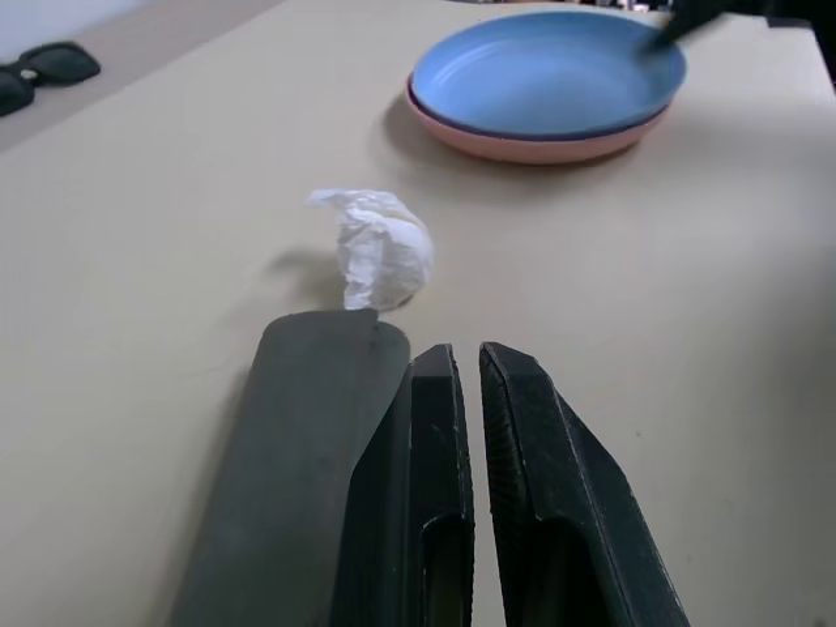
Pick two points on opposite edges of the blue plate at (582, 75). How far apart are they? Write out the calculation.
Physical size ≈ 18.2 cm
Opposite edges: (413, 75), (685, 75)
Apparent size = 685 - 413 = 272 px
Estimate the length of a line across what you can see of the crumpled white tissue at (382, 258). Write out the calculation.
Physical size ≈ 5.7 cm
Opposite edges: (362, 190), (398, 308)
Apparent size = √((398 - 362)² + (308 - 190)²) = 123 px
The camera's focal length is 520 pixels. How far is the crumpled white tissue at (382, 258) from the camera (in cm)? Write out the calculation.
Depth = focal length · physical size / apparent size = 520 · 5.7 / 123 = 24.1 cm
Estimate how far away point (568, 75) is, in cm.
39.1
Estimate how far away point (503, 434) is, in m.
0.071
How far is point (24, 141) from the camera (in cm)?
41.2
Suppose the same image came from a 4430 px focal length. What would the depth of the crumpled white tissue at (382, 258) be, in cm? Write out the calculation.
Depth = focal length · physical size / apparent size = 4430 · 5.7 / 123 = 205.3 cm
